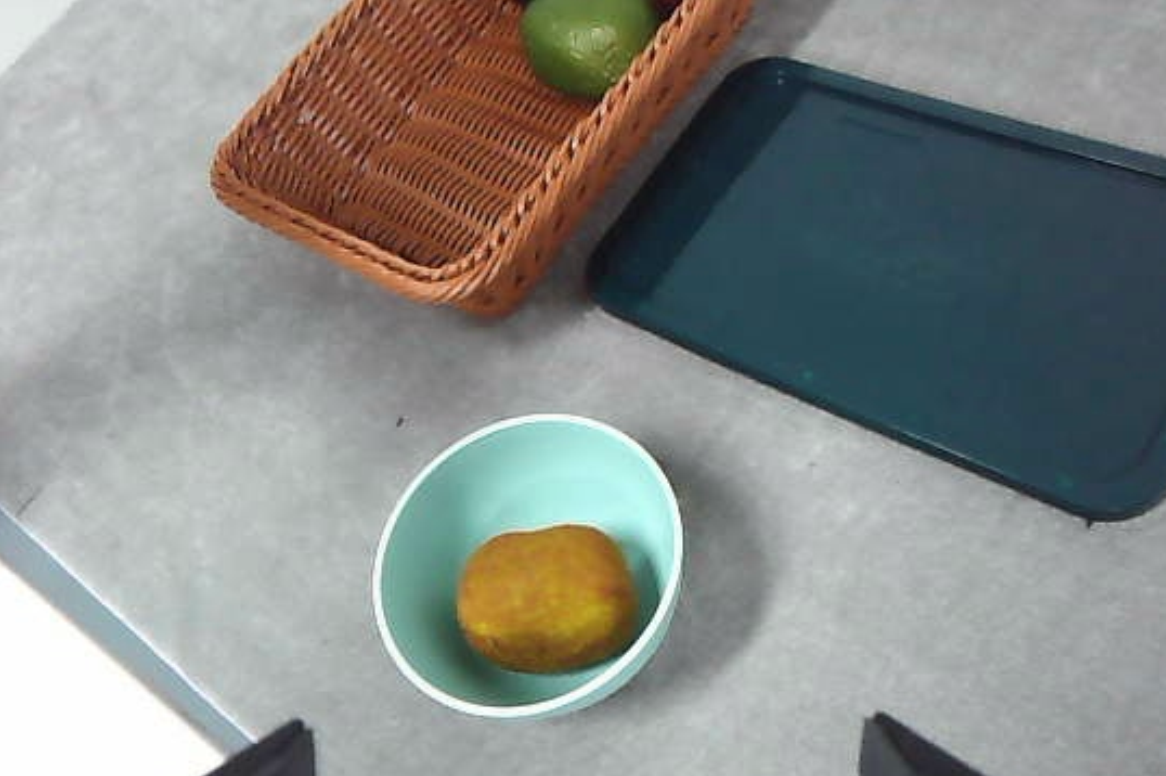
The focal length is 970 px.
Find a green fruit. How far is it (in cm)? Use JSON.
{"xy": [590, 33], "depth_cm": 46.5}
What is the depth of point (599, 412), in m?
0.443
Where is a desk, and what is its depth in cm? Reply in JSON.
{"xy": [204, 412], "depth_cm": 50.9}
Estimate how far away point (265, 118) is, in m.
0.508
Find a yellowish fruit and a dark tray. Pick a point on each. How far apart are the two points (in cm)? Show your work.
Yellowish fruit: pixel (545, 599), depth: about 35.9 cm
Dark tray: pixel (939, 267), depth: about 42.0 cm
Difference across the image: about 21.5 cm
Depth difference = 42.0 - 35.9 = 6.1 cm
Total distance = sqrt(difference across the image^2 + depth difference^2) = sqrt(21.5^2 + 6.1^2) = 22.3 cm
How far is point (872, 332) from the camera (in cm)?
41.5
